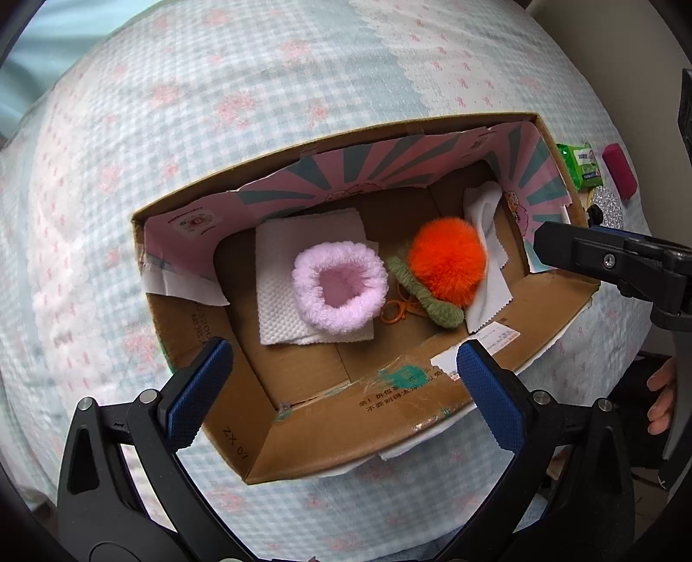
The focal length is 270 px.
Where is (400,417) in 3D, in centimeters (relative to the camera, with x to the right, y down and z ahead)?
(3.2, 9.2, 14.0)

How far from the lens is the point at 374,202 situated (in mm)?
232

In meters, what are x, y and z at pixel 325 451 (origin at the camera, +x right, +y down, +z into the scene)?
(-0.013, 0.110, 0.129)

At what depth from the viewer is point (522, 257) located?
248 mm

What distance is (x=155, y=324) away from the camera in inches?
4.40

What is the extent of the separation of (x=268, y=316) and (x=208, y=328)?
5.0 cm

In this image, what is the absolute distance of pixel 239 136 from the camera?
0.225 metres

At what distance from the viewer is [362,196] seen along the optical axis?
230mm

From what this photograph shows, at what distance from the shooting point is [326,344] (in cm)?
21.9

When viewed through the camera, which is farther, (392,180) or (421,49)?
(421,49)

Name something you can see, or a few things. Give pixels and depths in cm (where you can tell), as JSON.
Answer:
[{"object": "grey cloth", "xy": [487, 268], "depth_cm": 19.1}, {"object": "green woolly stem", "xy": [428, 298], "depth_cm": 19.0}, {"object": "cardboard box", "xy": [437, 402], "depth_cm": 14.0}, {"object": "orange pompom", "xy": [448, 257], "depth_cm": 18.2}, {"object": "pink fluffy ring", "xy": [340, 292]}, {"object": "white paper towel", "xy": [281, 260], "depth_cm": 20.0}]

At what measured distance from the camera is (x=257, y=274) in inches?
7.88

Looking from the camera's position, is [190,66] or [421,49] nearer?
[190,66]

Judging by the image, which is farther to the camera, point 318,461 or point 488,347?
point 488,347

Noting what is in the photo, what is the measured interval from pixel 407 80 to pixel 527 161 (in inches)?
6.47

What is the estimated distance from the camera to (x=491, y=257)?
0.767 feet

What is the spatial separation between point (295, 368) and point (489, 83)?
0.420 metres
